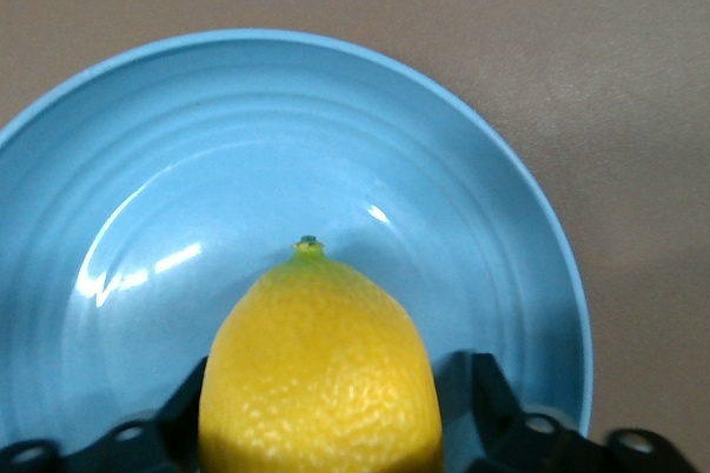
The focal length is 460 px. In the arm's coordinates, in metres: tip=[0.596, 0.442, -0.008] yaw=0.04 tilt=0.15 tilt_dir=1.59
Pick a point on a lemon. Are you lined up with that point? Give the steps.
Lemon: pixel (318, 390)
Where the gripper would land: (349, 364)
Gap right in the picture ≈ -0.002 m
Gap up in the picture ≈ 0.017 m (as if seen from straight overhead; perspective puts the point's pixel below the landing spot)
Picture right, in the arm's axes = (cos(yaw), sin(yaw)) = (cos(0.04), sin(0.04)) = (0.999, 0.040)
Picture up, in the arm's axes = (-sin(yaw), cos(yaw)) = (-0.040, 0.999)
Move = gap right × picture right + gap up × picture up = -0.002 × (0.999, 0.040) + 0.017 × (-0.040, 0.999) = (-0.003, 0.017) m
Target = tip + move = (0.596, 0.442) + (-0.003, 0.017) = (0.593, 0.459) m
Distance to move = √((-0.003)² + 0.017²) = 0.017 m
Lined up (within 0.02 m)? 0.017 < 0.02, so yes
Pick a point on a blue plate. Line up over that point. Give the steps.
Blue plate: pixel (163, 175)
Where the gripper would land: (349, 364)
Gap right in the picture ≈ -0.058 m
Gap up in the picture ≈ 0.067 m
Picture right, in the arm's axes = (cos(yaw), sin(yaw)) = (cos(0.04), sin(0.04)) = (0.999, 0.040)
Picture up, in the arm's axes = (-sin(yaw), cos(yaw)) = (-0.040, 0.999)
Move = gap right × picture right + gap up × picture up = -0.058 × (0.999, 0.040) + 0.067 × (-0.040, 0.999) = (-0.061, 0.065) m
Target = tip + move = (0.596, 0.442) + (-0.061, 0.065) = (0.535, 0.507) m
Distance to move = √((-0.061)² + 0.065²) = 0.089 m
Lined up to begin with (within 0.02 m)? 0.089 ≥ 0.02, so no
